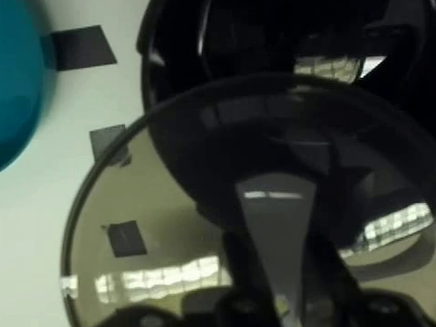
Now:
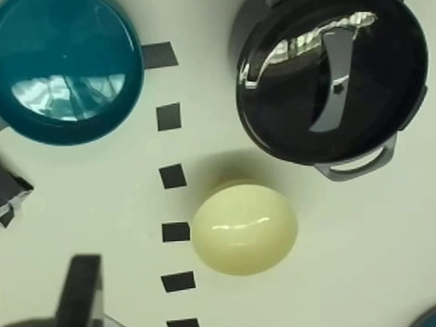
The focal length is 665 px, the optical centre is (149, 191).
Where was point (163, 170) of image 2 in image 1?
[111, 229]
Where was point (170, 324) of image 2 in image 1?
out of view
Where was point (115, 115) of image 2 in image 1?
[12, 142]
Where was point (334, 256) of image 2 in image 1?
out of view
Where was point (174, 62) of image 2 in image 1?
[110, 58]
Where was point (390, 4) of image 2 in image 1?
out of view
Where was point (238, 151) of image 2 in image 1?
hidden
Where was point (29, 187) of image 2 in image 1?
out of view
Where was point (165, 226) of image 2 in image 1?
hidden
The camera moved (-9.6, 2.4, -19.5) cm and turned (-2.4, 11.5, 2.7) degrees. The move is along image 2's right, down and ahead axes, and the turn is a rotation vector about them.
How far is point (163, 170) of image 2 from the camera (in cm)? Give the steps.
Same point in image 1: (111, 229)
Lens distortion: small
Without the rotation = (111, 229) rotated by (2.4, -11.5, -2.7) degrees = (-25, 207)
Parallax in x = -25 - 163 = -188 px
Pixels from centre = -25 - 149 = -174 px
Depth = (focal length * move right - pixels from centre * move ahead) / parallax = (665 * (-9.6) - (-174) * (-19.5)) / (-188) = (-6384 - 3393) / (-188) = -9777 / (-188) = 52.0 cm
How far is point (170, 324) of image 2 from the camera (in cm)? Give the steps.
Same point in image 1: out of view, so can't triangulate
Depth by eye ≈ 59.7 cm
